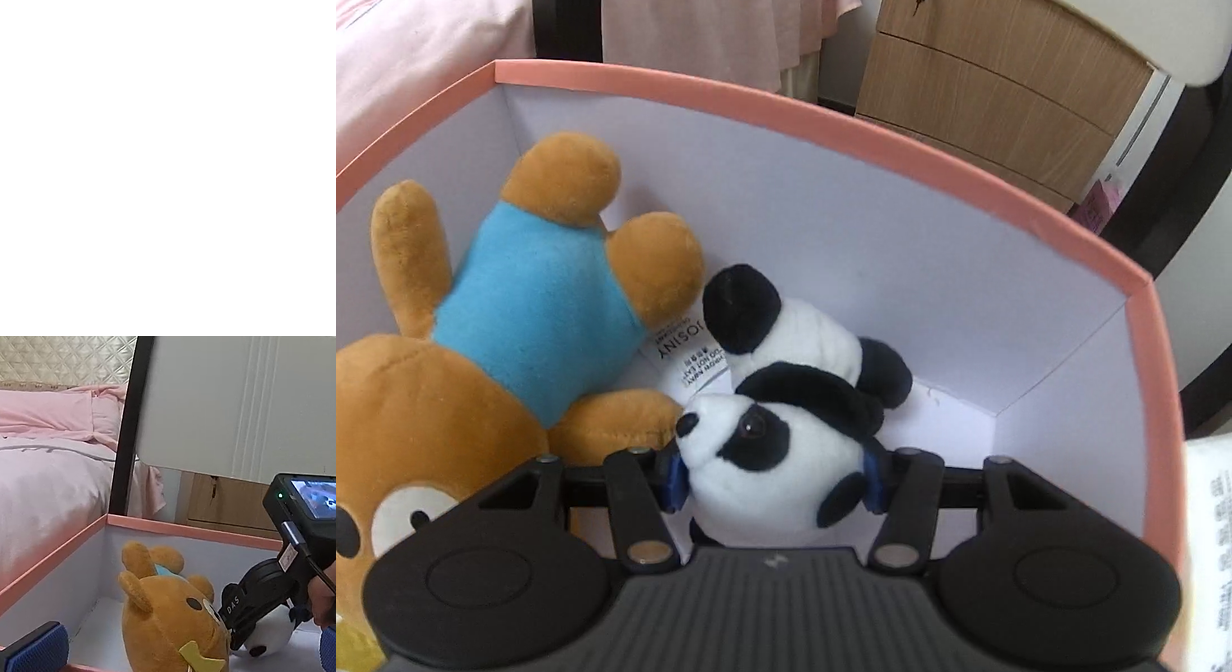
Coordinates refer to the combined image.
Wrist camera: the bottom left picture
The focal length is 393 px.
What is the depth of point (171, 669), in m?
0.27
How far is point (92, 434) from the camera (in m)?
0.82
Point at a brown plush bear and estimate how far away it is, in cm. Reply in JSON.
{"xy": [171, 616], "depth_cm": 28.1}
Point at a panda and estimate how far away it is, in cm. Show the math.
Location: (267, 636)
Endpoints: (248, 652), (290, 620)
Apparent size = √((290 - 248)² + (652 - 620)²) = 53 px
True size ≈ 5.3 cm
Distance from the camera = focal length × true size / apparent size = 393 × 5.3 / 53 = 39.3 cm
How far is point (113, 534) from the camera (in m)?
0.46
